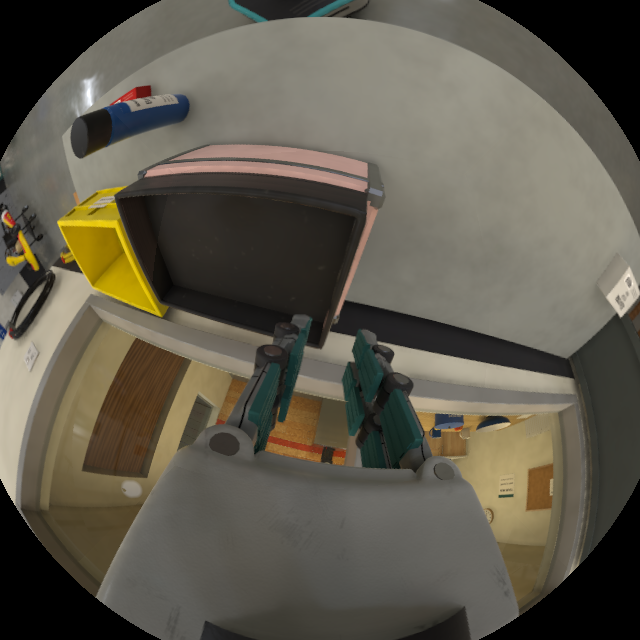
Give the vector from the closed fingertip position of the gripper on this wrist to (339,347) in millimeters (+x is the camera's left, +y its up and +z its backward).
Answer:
(-35, -26, -292)

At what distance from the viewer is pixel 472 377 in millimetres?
415

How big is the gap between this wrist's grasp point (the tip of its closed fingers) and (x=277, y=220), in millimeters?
146

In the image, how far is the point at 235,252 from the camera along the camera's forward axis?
236 millimetres

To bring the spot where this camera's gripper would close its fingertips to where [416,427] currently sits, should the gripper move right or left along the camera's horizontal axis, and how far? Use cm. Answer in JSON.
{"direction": "right", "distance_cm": 3.0}

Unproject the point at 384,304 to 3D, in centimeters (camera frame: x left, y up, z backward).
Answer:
(-15.1, 3.6, -48.9)

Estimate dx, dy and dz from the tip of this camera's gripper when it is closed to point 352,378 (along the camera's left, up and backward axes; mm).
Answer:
(-17, -10, 2)

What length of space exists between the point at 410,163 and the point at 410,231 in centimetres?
12.3

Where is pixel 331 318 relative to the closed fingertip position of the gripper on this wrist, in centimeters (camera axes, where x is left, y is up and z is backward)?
(-0.7, 3.2, -8.5)

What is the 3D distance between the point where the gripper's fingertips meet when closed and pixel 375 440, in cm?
6.5

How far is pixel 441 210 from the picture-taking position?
288mm

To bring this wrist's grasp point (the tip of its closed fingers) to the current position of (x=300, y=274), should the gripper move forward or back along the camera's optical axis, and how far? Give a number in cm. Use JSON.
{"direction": "forward", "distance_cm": 10.1}

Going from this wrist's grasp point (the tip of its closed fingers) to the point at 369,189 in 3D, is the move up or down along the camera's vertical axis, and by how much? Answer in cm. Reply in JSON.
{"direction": "up", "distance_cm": 14.5}

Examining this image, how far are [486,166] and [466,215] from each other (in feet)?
0.322

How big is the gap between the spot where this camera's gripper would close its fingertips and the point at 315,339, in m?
0.145

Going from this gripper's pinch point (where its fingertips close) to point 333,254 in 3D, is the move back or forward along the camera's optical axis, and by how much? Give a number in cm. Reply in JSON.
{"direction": "forward", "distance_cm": 7.0}

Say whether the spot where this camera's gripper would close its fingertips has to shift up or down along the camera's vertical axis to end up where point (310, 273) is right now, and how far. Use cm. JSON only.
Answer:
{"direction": "up", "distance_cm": 8.3}

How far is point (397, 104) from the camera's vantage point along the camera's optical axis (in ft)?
0.573

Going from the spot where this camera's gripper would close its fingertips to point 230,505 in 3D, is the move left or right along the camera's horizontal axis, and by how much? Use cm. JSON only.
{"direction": "left", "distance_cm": 2.2}

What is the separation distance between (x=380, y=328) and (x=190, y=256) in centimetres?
40.1
